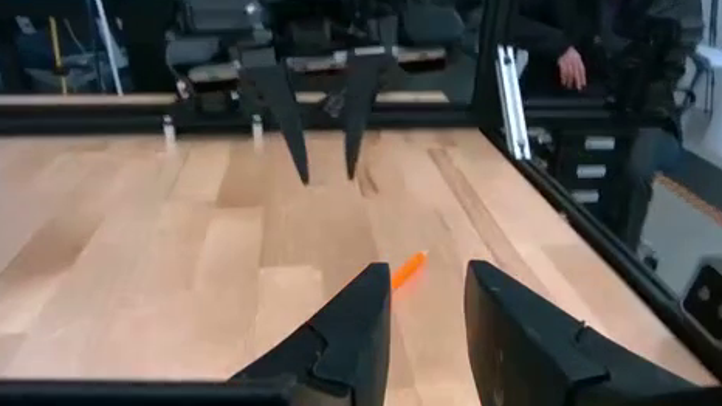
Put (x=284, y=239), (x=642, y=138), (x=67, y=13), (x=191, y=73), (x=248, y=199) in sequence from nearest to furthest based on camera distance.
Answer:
(x=191, y=73) < (x=284, y=239) < (x=248, y=199) < (x=642, y=138) < (x=67, y=13)

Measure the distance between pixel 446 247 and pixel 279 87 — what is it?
197mm

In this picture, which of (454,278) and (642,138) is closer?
(454,278)

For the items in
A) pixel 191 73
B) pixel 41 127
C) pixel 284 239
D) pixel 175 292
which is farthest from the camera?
pixel 41 127

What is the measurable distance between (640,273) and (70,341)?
16.22 inches

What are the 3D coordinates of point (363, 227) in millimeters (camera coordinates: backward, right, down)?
(-452, 3, 22)

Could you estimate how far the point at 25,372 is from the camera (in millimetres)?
299

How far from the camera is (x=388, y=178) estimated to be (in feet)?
1.79

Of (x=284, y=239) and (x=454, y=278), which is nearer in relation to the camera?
(x=454, y=278)

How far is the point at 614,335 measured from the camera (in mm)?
329

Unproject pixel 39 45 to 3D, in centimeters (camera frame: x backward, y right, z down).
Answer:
(-214.9, -134.7, -66.0)

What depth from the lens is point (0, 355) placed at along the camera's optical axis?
0.31m

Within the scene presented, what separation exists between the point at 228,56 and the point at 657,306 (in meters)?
0.35

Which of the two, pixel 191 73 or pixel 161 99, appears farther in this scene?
pixel 161 99

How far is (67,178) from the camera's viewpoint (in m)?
0.53

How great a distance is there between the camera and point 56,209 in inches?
18.47

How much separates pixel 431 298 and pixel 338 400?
321 mm

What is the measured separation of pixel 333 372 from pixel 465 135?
642 mm

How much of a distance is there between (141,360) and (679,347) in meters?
0.34

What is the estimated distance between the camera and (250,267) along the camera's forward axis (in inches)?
15.58

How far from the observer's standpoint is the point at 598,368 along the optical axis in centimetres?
6.1

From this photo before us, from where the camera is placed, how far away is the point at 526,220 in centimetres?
46.7

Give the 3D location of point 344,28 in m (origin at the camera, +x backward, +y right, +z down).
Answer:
(-0.317, -0.010, -0.110)
